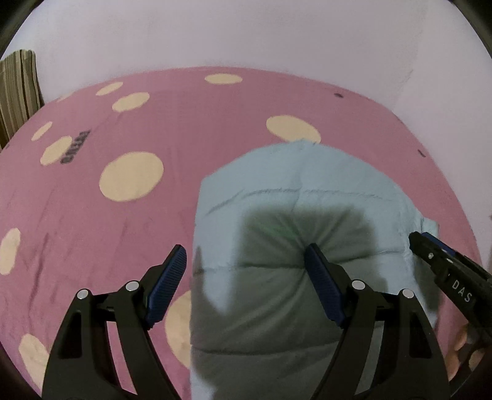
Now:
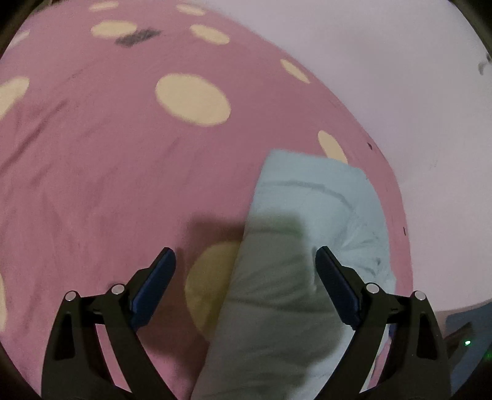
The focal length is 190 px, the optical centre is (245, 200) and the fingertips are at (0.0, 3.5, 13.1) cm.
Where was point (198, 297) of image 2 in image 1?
[178, 344]
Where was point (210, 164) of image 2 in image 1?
[156, 227]
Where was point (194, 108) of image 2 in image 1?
[132, 184]
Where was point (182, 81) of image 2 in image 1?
[117, 165]
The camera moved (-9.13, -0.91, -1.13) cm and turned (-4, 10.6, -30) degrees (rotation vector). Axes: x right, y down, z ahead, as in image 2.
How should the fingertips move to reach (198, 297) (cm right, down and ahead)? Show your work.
Same point in image 1: (178, 344)
Lens distortion: too large to triangulate
Depth ~ 12.5 cm
Right of the camera ~ -3.5 cm
Down from the camera ~ 7.2 cm
Offset = (right, down, depth) - fingertips = (-3.5, 7.2, 12.5) - (0.0, 3.5, 13.1) = (-3.5, 3.7, -0.6) cm
Between the fingers? no
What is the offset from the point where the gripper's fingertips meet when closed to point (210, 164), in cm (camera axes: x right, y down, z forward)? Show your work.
Same point in image 1: (156, 227)
Lens distortion: too large to triangulate
Depth ~ 17.9 cm
Right of the camera ~ -3.5 cm
Down from the camera ~ -3.4 cm
Offset = (right, down, depth) - fingertips = (-3.5, -3.4, 17.9) - (0.0, 3.5, 13.1) = (-3.5, -6.9, 4.8) cm
Between the fingers? no
